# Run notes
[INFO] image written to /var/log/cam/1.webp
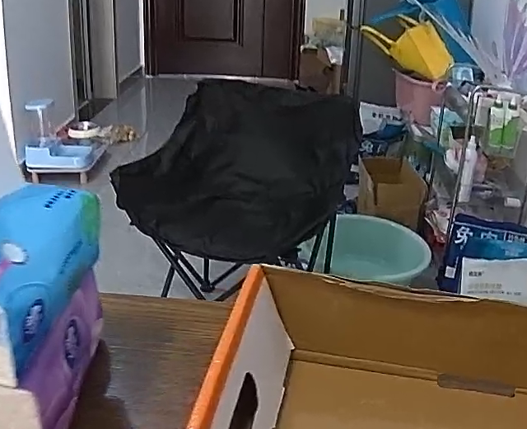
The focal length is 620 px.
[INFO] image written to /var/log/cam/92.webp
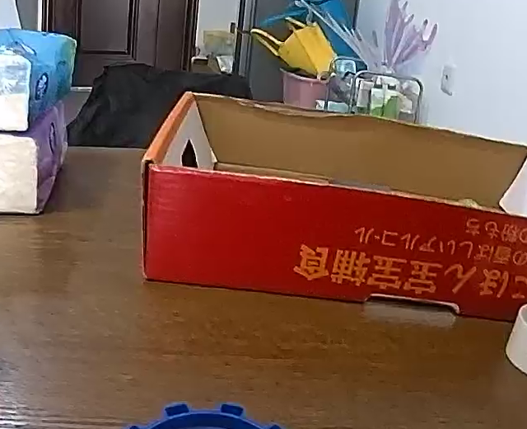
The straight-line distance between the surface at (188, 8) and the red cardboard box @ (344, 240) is 446 centimeters.
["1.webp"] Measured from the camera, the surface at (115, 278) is 194 centimeters away.
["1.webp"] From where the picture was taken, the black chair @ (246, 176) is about 161 centimeters away.
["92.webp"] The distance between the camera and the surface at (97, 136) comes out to 170 centimeters.
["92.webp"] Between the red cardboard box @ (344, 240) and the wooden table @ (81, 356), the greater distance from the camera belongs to the red cardboard box.
